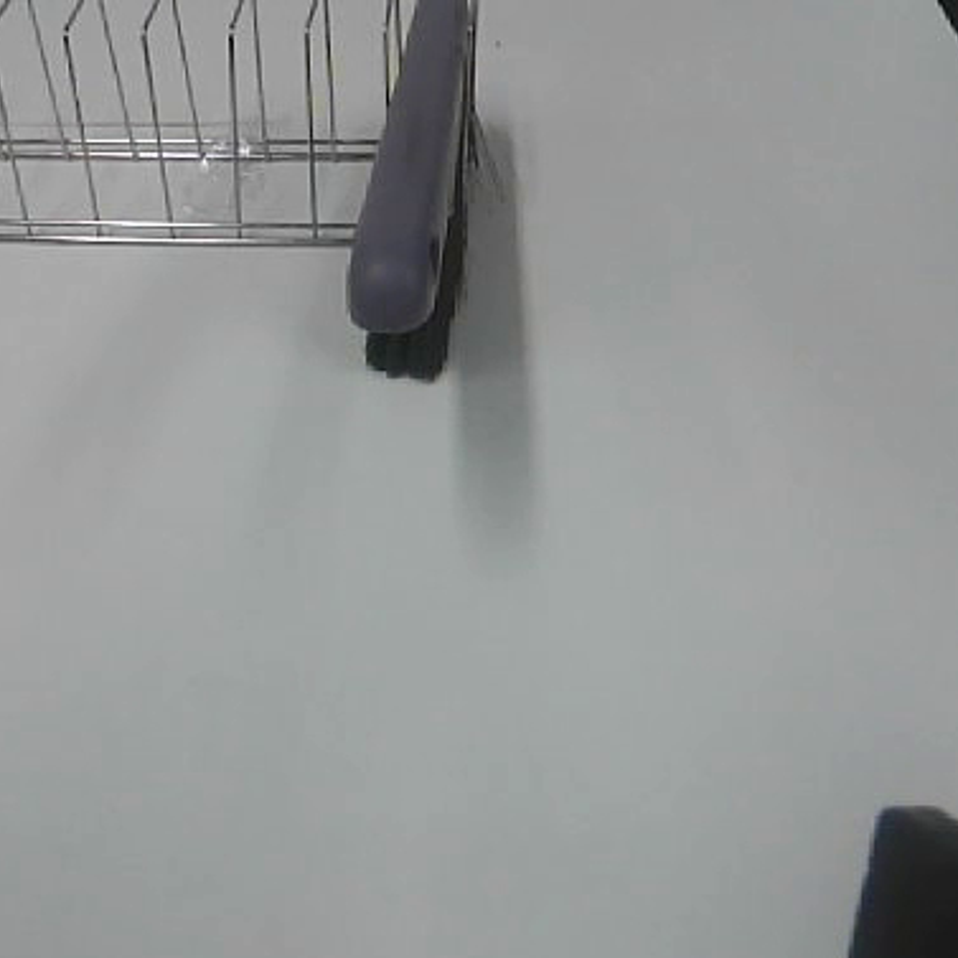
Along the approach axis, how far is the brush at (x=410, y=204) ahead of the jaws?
336 mm.
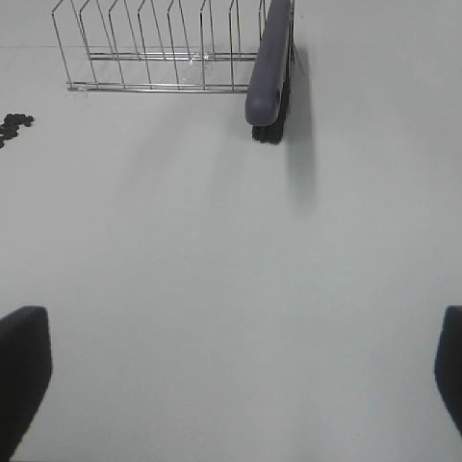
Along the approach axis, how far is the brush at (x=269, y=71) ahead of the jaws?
349 mm.
